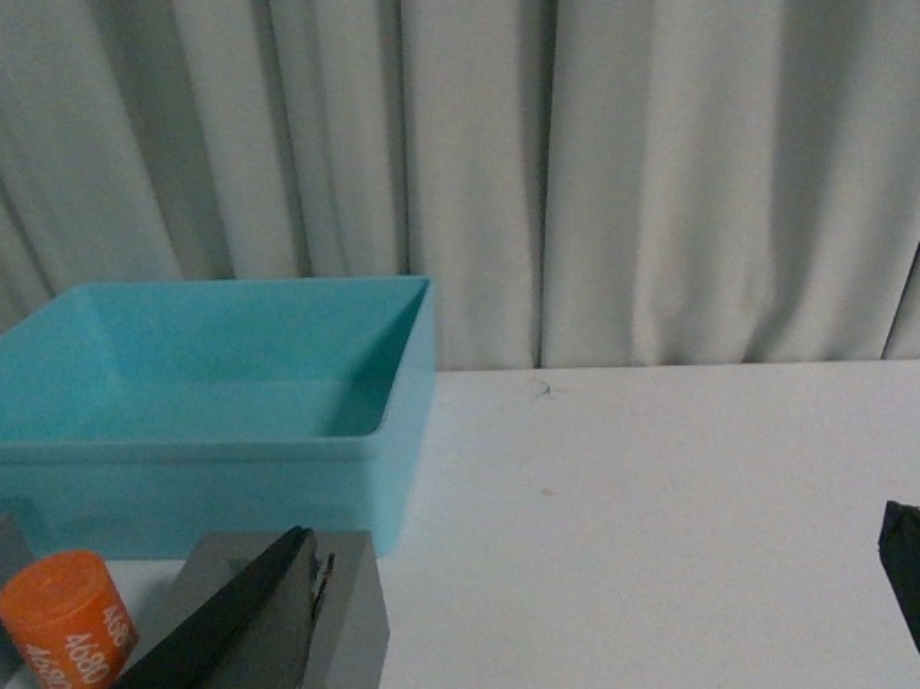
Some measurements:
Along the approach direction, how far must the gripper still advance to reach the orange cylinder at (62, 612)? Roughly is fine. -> approx. 15 cm
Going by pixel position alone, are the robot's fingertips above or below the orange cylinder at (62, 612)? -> above
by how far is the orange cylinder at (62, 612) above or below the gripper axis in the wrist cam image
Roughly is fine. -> down: 19 cm
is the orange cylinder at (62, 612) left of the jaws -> yes
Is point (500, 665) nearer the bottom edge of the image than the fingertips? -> yes
